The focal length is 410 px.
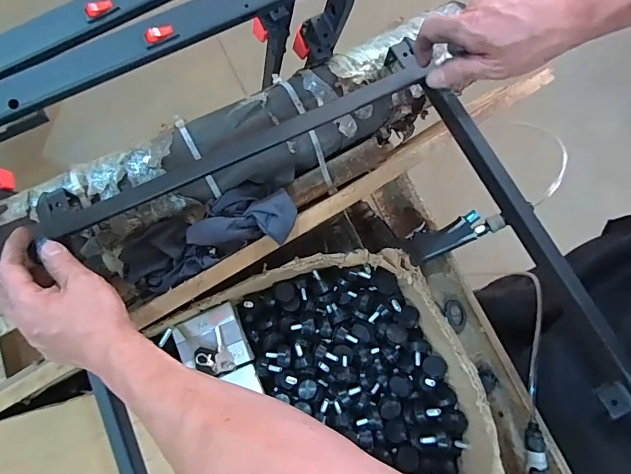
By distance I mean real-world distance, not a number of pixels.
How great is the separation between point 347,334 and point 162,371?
0.292 m

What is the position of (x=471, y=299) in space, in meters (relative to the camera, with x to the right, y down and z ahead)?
(0.243, 0.099, 0.676)

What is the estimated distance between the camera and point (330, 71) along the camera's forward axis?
52.7 cm

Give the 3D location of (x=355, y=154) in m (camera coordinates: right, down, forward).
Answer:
(0.051, -0.111, 0.556)

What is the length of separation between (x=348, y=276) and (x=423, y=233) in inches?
7.84

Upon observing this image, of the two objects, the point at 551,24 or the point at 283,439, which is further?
the point at 551,24

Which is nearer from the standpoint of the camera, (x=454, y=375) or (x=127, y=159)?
(x=127, y=159)

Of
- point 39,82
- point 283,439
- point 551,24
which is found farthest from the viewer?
point 551,24

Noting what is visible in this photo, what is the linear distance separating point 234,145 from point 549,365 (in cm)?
54.4

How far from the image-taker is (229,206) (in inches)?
19.44

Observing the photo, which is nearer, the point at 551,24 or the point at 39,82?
the point at 39,82

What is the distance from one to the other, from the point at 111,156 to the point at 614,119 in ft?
5.750

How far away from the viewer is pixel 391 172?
1.693ft

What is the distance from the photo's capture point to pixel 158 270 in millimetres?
485

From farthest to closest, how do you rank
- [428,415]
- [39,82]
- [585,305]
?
1. [428,415]
2. [585,305]
3. [39,82]

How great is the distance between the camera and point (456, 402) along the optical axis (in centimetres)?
53.7

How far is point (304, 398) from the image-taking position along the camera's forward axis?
0.545 m

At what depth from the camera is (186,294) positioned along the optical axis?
46.8 cm

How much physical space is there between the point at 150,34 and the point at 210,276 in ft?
0.851

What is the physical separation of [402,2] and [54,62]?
65.94 inches

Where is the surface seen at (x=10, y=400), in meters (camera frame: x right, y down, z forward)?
(-0.339, 0.181, 0.429)

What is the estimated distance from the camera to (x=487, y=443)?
498 mm

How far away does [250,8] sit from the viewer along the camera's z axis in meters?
0.350
